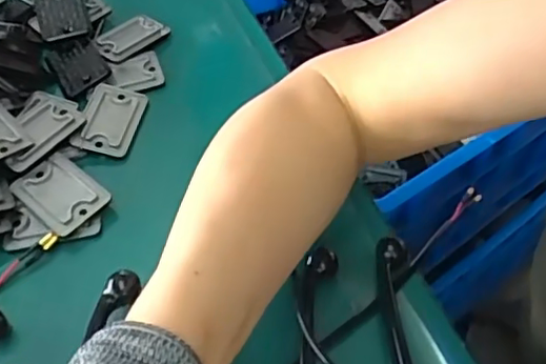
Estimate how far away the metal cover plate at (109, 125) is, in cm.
41.0
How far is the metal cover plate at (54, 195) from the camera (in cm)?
36.8
